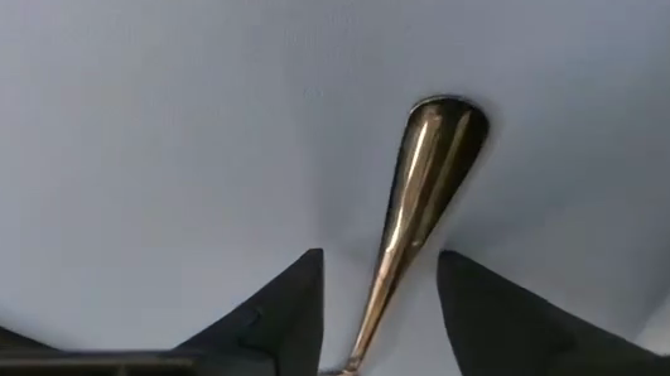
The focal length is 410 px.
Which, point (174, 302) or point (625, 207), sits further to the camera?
point (174, 302)

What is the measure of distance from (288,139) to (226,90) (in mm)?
17

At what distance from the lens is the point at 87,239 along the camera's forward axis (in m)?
0.135

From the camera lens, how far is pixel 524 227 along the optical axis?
0.097 meters

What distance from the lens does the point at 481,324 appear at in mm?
78

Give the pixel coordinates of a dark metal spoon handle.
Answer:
[419, 205]

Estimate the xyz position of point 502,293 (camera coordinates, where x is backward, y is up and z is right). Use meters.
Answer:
(-0.077, -0.020, 0.032)

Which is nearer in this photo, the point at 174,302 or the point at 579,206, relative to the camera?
the point at 579,206

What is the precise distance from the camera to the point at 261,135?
0.313 ft

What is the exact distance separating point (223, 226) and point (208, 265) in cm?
2.0

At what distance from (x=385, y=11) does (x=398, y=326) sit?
3.72 inches

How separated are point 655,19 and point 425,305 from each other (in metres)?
0.087

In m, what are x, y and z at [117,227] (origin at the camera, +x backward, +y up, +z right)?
(-0.128, -0.012, -0.067)

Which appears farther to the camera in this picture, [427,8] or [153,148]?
[153,148]

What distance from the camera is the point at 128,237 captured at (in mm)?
130

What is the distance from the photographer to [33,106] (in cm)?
10.3

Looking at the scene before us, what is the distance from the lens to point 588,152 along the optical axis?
0.082 meters

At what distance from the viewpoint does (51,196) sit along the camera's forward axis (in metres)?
0.124
